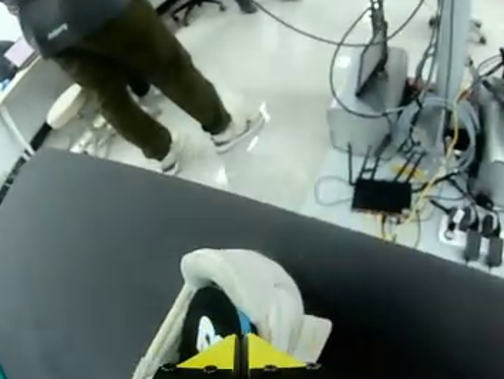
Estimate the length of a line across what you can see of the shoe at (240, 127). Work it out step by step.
Actual span ≈ 27.5 cm
Edge pixels: (214, 144), (262, 115)
Span in the image = √((262 - 214)² + (144 - 115)²) = 56 px
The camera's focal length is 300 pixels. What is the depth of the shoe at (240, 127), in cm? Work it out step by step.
Distance = focal length × actual span / span in the image = 300 × 27.5 / 56 = 147.3 cm
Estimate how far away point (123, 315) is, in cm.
28.8
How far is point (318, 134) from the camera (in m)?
1.248
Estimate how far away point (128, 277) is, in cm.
30.8
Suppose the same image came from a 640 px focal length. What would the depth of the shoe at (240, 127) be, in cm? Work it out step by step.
Distance = focal length × actual span / span in the image = 640 × 27.5 / 56 = 314.3 cm
